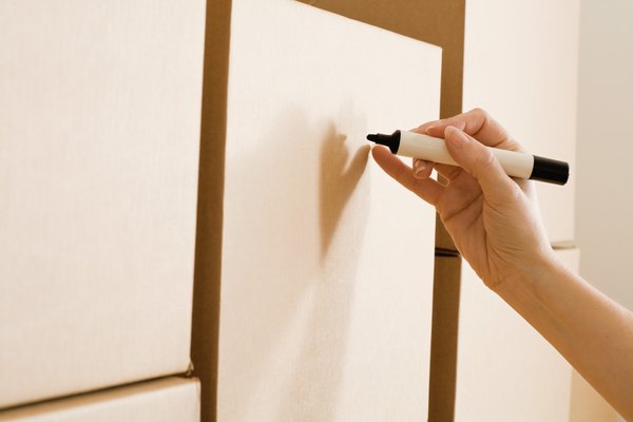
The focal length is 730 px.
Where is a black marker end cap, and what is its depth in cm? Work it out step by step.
Pixel: (550, 171)
Edge pixels: (533, 168), (569, 174)
Size in pixels = √((569 − 533)² + (174 − 168)²) = 36 px
Actual size ≈ 2.4 cm
Depth = focal length × actual size / size in pixels = 730 × 2.4 / 36 = 48.7 cm
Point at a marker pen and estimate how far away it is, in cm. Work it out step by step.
Pixel: (504, 156)
Edge pixels: (367, 137), (568, 173)
Size in pixels = √((568 − 367)² + (173 − 137)²) = 204 px
Actual size ≈ 13.2 cm
Depth = focal length × actual size / size in pixels = 730 × 13.2 / 204 = 47.2 cm
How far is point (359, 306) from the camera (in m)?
0.467
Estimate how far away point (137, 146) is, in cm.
37.8
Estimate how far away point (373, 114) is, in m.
0.471
